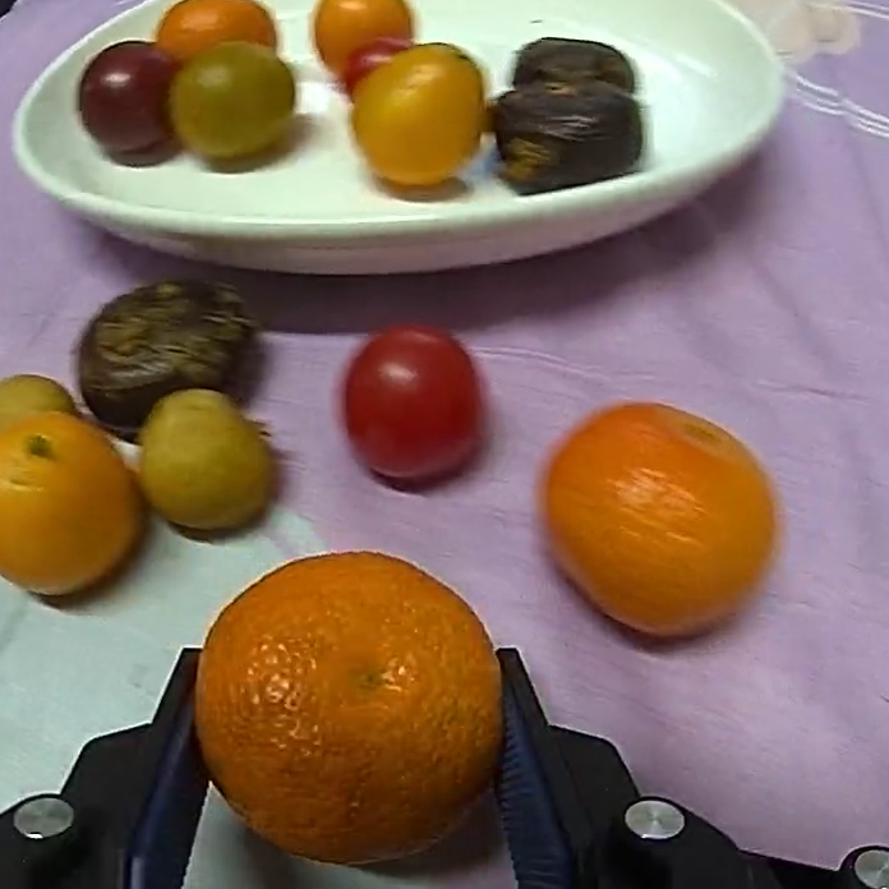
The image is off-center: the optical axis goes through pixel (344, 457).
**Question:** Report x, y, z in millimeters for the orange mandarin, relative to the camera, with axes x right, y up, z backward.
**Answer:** (0, -29, -94)

